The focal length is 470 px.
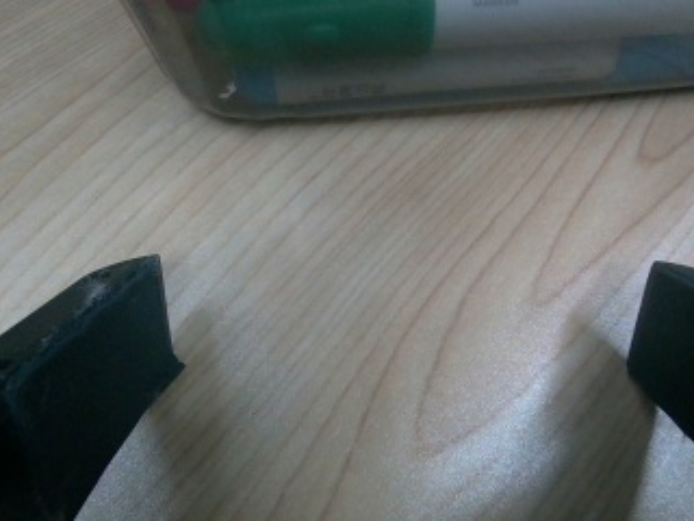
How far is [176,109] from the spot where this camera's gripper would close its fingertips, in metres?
0.075

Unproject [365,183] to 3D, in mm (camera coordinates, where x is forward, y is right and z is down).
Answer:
(117, 5, -19)

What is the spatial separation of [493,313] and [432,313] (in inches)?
0.53

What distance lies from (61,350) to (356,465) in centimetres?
5.6

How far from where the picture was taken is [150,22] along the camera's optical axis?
0.097m

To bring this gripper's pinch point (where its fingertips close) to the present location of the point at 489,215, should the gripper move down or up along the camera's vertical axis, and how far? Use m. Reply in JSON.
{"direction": "up", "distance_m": 0.018}

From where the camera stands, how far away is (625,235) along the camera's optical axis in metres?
0.111

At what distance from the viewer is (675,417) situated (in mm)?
75

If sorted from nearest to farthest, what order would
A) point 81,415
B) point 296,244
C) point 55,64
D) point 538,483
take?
point 81,415, point 538,483, point 296,244, point 55,64

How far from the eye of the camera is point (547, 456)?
0.091 m

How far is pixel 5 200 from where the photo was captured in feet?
0.375

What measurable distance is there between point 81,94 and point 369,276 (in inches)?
3.68

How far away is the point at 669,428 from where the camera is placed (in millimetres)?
92

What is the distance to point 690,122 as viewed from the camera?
0.125m

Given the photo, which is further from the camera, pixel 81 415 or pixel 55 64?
pixel 55 64

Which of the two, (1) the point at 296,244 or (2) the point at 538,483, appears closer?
(2) the point at 538,483

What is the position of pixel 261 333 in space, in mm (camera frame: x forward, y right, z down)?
(101, -18, 16)

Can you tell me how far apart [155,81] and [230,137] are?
0.030 metres

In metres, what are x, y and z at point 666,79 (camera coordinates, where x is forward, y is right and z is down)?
(0.120, 0.083, -0.047)

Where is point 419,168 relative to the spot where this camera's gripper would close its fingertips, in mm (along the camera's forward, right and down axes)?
(6, 7, -31)

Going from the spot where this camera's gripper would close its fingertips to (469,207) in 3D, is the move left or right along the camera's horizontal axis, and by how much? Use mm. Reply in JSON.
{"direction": "right", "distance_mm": 18}

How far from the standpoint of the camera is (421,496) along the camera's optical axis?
88mm

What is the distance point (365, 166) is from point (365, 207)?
1.2cm

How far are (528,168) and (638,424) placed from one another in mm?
63

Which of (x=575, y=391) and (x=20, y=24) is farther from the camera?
(x=20, y=24)

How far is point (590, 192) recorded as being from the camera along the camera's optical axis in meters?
0.116

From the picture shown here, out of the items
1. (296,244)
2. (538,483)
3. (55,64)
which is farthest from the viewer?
(55,64)
